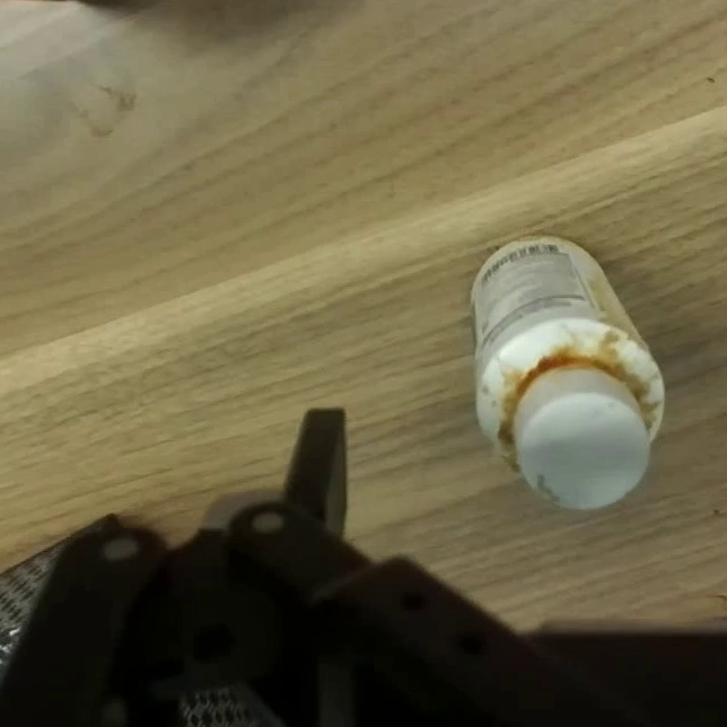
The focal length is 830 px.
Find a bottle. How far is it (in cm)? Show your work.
Position in the image: (568, 373)
Opposite edges: (478, 422), (635, 329)
Span in the image = √((635 − 478)² + (422 − 329)²) = 182 px
True span ≈ 4.0 cm
Depth = focal length × true span ÷ span in the image = 830 × 4.0 ÷ 182 = 18.2 cm
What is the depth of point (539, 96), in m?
0.233
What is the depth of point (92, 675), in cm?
8.6
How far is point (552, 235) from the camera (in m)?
0.246
